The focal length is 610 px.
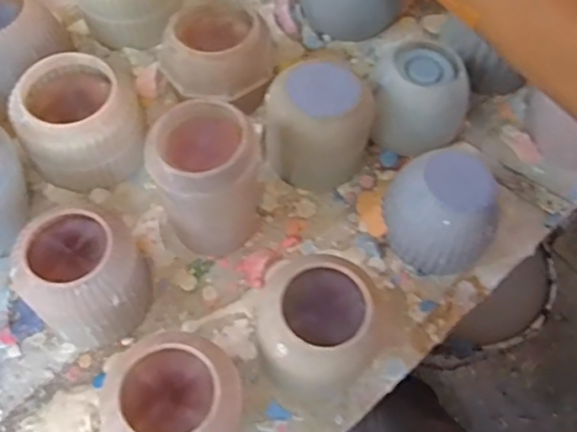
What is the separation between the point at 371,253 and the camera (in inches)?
18.10

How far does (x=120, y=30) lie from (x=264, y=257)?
0.844 ft

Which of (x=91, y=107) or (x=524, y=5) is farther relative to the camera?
(x=91, y=107)

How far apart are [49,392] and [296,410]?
6.46 inches

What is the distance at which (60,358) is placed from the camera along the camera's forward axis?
0.417 m

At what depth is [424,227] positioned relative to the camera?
426 millimetres

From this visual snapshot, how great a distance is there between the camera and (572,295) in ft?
4.270

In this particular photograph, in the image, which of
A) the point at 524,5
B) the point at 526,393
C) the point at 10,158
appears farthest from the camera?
the point at 526,393

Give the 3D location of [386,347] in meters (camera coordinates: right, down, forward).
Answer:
(0.069, 0.093, 0.432)

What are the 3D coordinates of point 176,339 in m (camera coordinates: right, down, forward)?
(-0.064, 0.070, 0.346)

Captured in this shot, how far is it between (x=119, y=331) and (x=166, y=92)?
22.1 centimetres

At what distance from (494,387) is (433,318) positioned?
838 millimetres

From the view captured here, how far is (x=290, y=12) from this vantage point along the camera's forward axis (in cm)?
57.8

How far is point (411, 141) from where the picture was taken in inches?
19.63

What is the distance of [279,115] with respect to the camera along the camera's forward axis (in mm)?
443

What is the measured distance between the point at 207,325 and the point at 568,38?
0.958 feet

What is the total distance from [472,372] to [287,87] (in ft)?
3.038

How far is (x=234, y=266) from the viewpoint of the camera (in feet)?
1.486

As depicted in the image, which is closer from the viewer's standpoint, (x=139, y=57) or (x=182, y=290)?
(x=182, y=290)

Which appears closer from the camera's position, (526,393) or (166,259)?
(166,259)

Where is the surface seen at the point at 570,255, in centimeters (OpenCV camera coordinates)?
(61.5, 8.5, 133.1)

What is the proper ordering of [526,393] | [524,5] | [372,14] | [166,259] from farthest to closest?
[526,393] > [372,14] > [166,259] > [524,5]

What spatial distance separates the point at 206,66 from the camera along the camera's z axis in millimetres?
473
